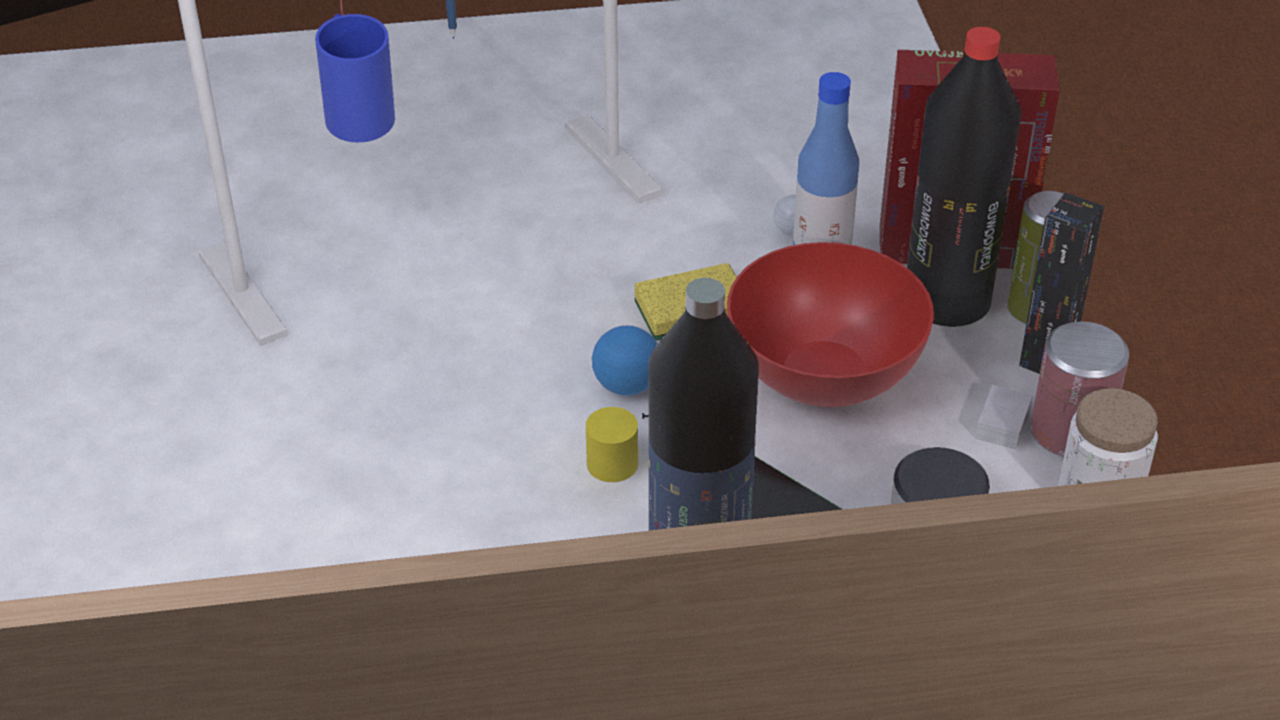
> Where along the depth axis is the bowl at pixel (831, 321), counting from the camera? Reply in plain English.
The bowl at pixel (831, 321) sits 6.2 feet from the camera.
> From where this photo was taken, how far away is the block at pixel (1003, 417)? Reply in plain English.
Looking through the camera, the block at pixel (1003, 417) is about 5.8 feet away.
> Which of these is closer to the viewer: the surface at (1105, 280) or the bottle at pixel (964, 183)? Reply in plain English.
From the camera's viewpoint, the closer of the surface at (1105, 280) and the bottle at pixel (964, 183) is the bottle at pixel (964, 183).
> i need the depth for the surface at (1107, 641)
Reply in plain English.
The distance between the lens and the surface at (1107, 641) is 4.0 feet.
